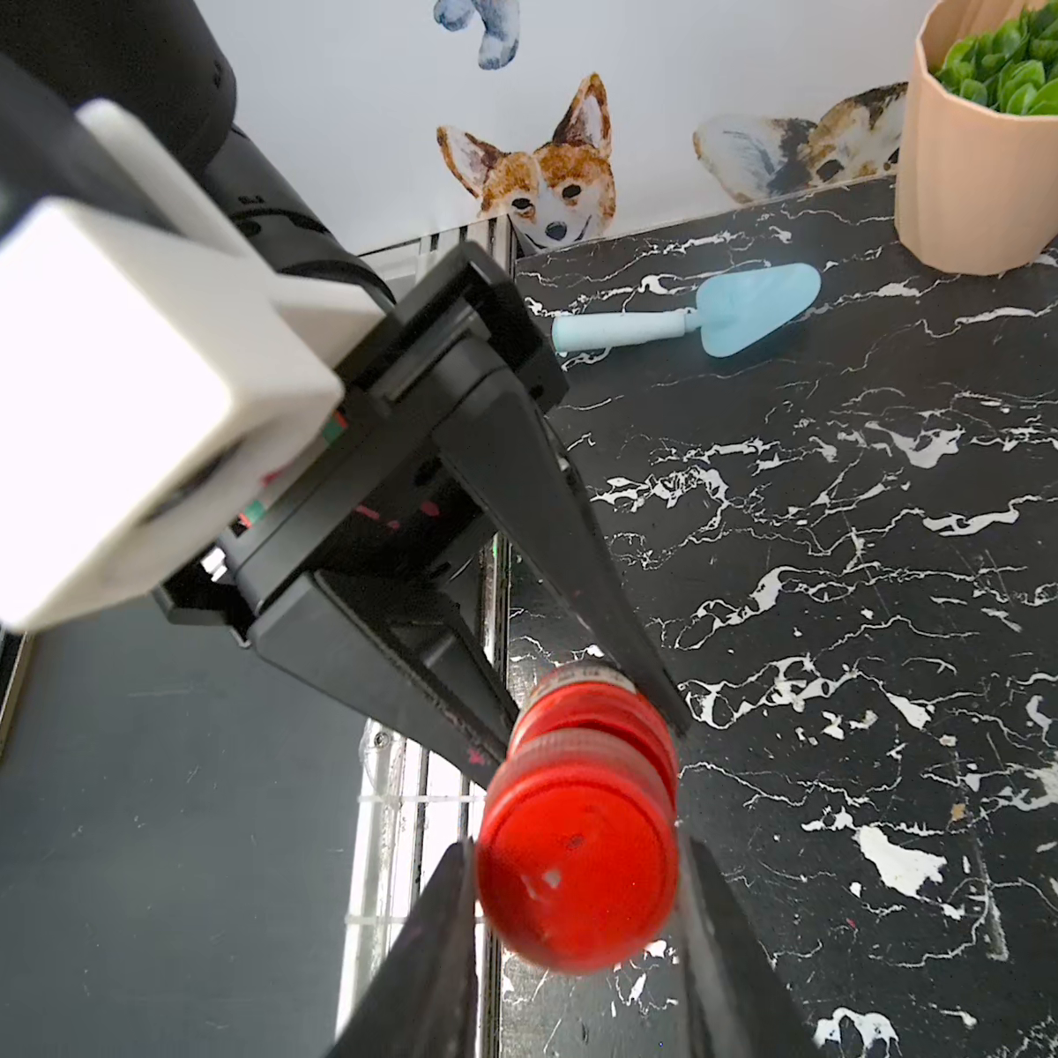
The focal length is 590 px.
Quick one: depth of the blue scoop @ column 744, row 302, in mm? 442 mm.
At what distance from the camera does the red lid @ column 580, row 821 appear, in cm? 8.9 cm.
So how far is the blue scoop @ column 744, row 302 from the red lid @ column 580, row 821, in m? 0.425 m.
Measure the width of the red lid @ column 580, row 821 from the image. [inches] 1.2 in.
